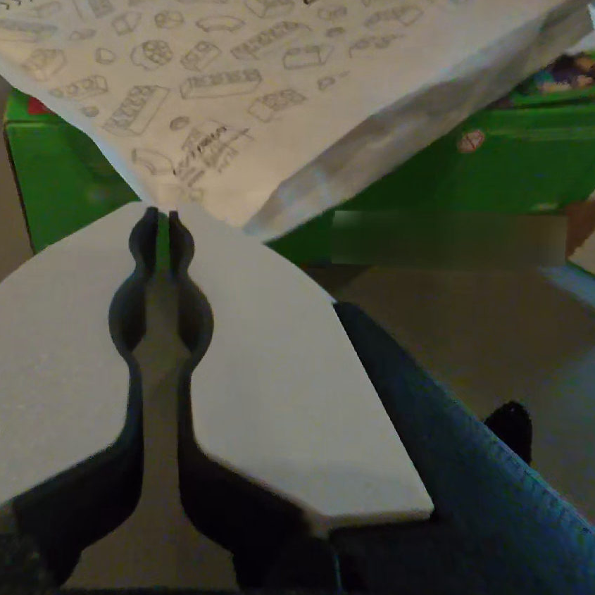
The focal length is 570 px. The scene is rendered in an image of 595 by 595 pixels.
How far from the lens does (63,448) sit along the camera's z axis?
2.64 inches

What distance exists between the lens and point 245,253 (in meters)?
0.11

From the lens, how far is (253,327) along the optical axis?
92 mm

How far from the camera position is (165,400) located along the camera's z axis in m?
0.24

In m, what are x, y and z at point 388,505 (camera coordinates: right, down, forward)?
(0.009, 0.023, 0.071)

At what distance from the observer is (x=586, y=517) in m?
0.25

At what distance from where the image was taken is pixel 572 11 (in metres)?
0.24

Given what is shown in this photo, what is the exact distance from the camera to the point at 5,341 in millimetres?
79

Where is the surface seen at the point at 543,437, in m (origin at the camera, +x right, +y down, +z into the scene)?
(0.094, 0.055, 0.267)

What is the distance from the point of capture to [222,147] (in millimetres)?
177

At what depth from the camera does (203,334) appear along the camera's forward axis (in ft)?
0.30
